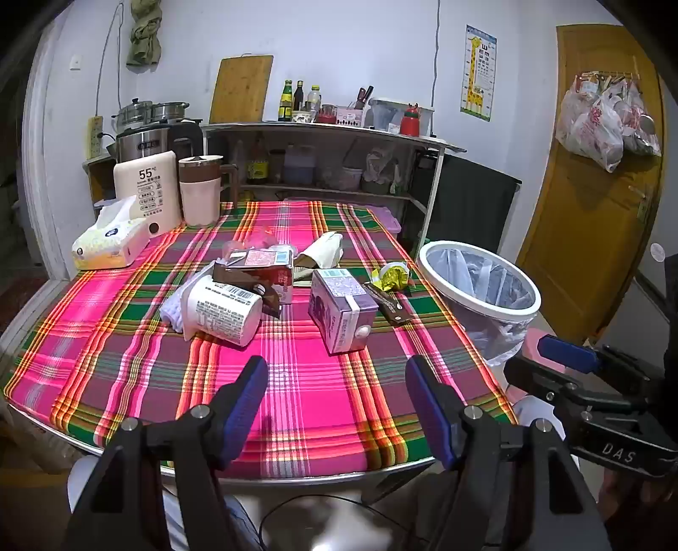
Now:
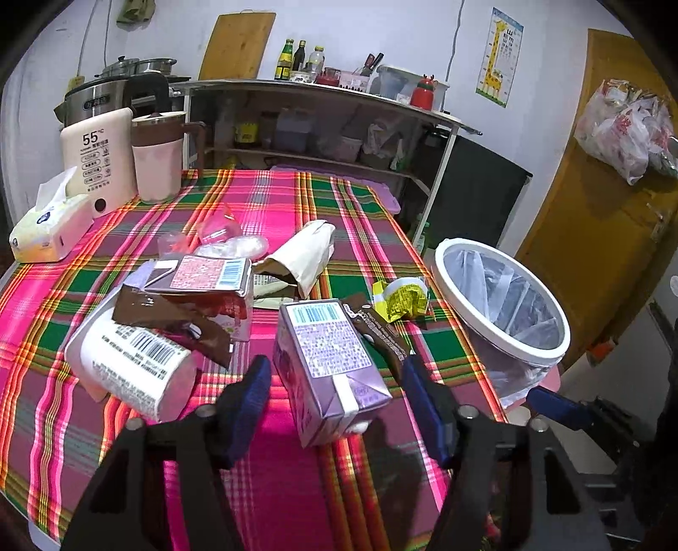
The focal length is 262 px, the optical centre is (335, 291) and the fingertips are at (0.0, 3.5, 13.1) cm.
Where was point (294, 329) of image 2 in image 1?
[322, 278]
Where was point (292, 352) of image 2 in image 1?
[322, 291]
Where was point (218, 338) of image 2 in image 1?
[274, 296]
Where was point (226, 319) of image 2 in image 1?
[277, 287]
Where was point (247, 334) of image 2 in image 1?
[290, 299]
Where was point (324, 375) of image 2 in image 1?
[340, 295]
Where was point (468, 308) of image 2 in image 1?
[447, 286]
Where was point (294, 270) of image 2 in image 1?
[318, 261]
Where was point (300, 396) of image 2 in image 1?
[326, 315]
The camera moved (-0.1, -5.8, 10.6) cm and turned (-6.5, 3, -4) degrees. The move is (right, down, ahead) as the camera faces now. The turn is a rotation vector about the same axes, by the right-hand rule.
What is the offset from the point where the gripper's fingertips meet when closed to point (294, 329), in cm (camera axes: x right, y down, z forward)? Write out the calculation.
Match in image 1: (322, 278)
Lens distortion: small
With the camera's turn undone = (322, 278) rotated by (6.5, -3, 4) degrees = (310, 246)
Disparity in y = 246 - 329 = -83 px
Pixels from centre = 246 - 291 = -45 px
Depth = (focal length * move down - pixels from centre * move ahead) / disparity = (262 * (-5.8) - (-45) * 10.6) / (-83) = (-1519.6 - (-477)) / (-83) = -1042.6 / (-83) = 12.6 cm
Right of the camera = (x - centre x) * depth / focal length = (294 - 335) * 12.6 / 262 = -2.0 cm
Down from the camera = (y - centre y) * depth / focal length = (329 - 291) * 12.6 / 262 = 1.8 cm
Offset = (right, down, depth) - fingertips = (-2.0, 1.8, 12.6) - (0.0, 3.5, 13.1) = (-2.0, -1.7, -0.5) cm
Between the fingers? maybe
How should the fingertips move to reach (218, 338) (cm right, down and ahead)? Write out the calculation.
Match in image 1: (274, 296)
Lens distortion: small
With the camera's turn undone = (274, 296) rotated by (6.5, -3, 4) degrees = (260, 261)
Disparity in y = 261 - 338 = -77 px
Pixels from centre = 261 - 291 = -30 px
Depth = (focal length * move down - pixels from centre * move ahead) / disparity = (262 * (-5.8) - (-30) * 10.6) / (-77) = (-1519.6 - (-318)) / (-77) = -1201.6 / (-77) = 15.6 cm
Right of the camera ~ -7.6 cm
Down from the camera ~ 3.1 cm
Offset = (right, down, depth) - fingertips = (-7.6, 3.1, 15.6) - (0.0, 3.5, 13.1) = (-7.6, -0.4, 2.5) cm
Between the fingers? no
